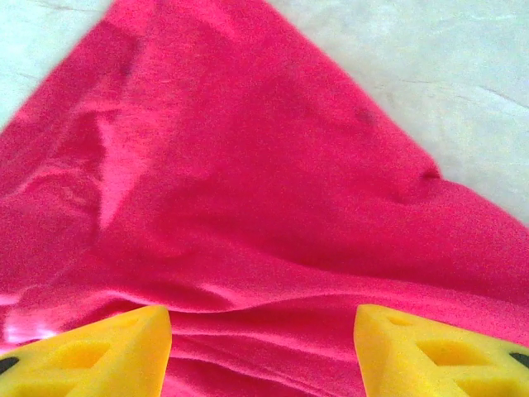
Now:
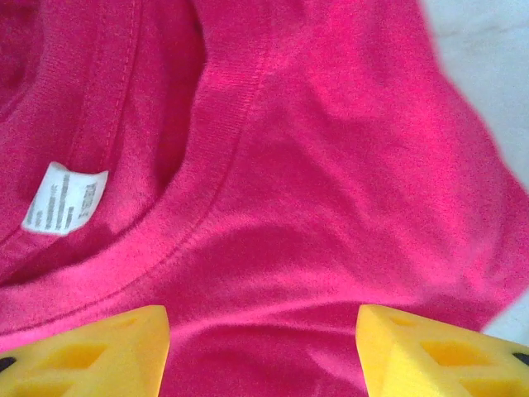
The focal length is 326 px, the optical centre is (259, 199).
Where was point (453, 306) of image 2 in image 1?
out of view
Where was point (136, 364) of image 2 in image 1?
on the gripper
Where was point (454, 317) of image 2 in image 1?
out of view
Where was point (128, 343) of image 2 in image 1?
on the gripper
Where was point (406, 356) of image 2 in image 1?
on the gripper
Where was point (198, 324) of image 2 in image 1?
out of view
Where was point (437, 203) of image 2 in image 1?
out of view
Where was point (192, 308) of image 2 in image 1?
out of view
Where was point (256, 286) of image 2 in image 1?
out of view
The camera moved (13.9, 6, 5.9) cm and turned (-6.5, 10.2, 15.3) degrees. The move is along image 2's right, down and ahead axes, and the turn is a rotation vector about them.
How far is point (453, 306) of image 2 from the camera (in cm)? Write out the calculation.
Same point in image 1: out of view, so can't triangulate
Estimated depth ≈ 19.6 cm
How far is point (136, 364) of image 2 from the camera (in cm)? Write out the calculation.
Same point in image 1: it moves with the camera, so can't triangulate
Estimated depth ≈ 7.1 cm
